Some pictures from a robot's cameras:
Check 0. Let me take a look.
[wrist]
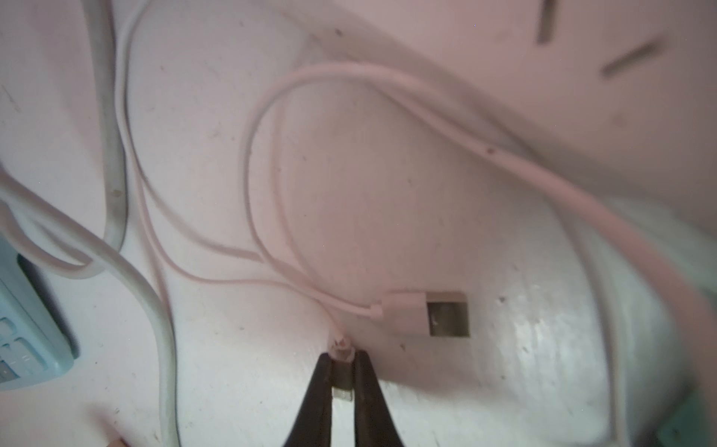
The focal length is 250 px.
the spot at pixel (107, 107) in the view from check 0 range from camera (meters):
0.111
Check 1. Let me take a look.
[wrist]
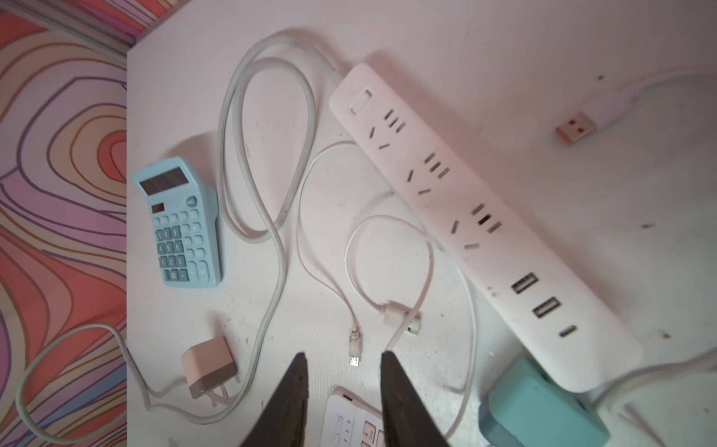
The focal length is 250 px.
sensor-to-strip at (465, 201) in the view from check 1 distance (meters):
0.149
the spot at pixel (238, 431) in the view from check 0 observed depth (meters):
0.130
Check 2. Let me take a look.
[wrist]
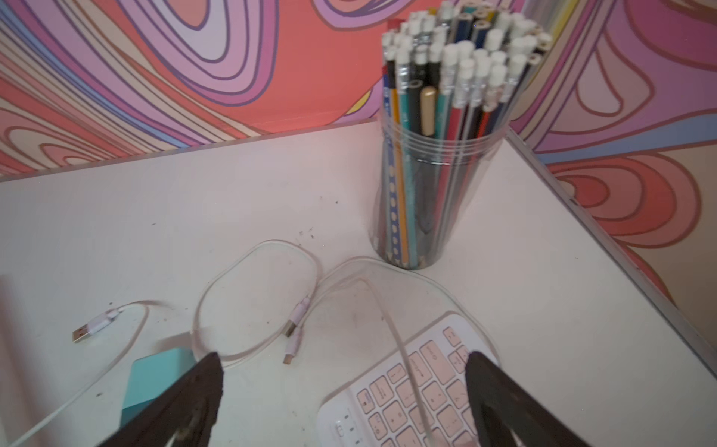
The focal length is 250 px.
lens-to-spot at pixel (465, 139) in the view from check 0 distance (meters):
0.070
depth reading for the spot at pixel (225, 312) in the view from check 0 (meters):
0.115
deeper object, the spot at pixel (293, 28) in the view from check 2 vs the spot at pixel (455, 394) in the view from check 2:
spot at pixel (293, 28) in the view from check 2
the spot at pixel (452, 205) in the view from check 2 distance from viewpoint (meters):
0.189
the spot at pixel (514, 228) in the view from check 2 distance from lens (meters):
0.285
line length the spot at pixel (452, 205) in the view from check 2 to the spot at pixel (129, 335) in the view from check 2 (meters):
0.310
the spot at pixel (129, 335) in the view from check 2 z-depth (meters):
0.236
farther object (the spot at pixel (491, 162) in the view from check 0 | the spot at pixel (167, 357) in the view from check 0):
spot at pixel (167, 357) in the view from check 0
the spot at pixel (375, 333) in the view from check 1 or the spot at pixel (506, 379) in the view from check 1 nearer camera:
spot at pixel (506, 379) in the view from check 1
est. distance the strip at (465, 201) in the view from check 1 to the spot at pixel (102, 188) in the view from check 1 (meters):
0.592
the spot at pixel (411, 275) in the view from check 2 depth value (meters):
0.257
